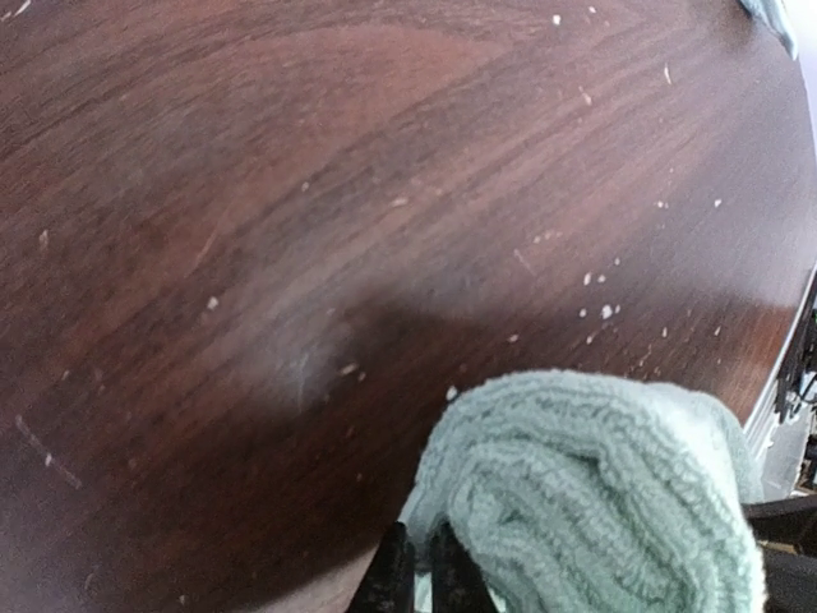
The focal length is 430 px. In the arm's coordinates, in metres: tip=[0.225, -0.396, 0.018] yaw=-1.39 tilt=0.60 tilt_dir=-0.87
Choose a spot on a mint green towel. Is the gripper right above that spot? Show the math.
Mint green towel: at (591, 491)
Where the gripper would land: (424, 542)
Gap right in the image ~ 0.018 m
Gap up in the image ~ 0.024 m
Image right, in the arm's axes = (cos(yaw), sin(yaw)) = (cos(-1.39), sin(-1.39)) = (0.180, -0.984)
Image up, in the arm's axes = (-sin(yaw), cos(yaw)) = (0.984, 0.180)
Move = gap right * image right + gap up * image up = 0.018 * (0.180, -0.984) + 0.024 * (0.984, 0.180) = (0.027, -0.013) m
Goal = tip + move = (0.225, -0.396) + (0.027, -0.013) = (0.252, -0.409) m
Distance to move = sqrt(0.027**2 + (-0.013)**2) = 0.030 m
Lined up (within 0.02 m)? 0.030 >= 0.02, so no
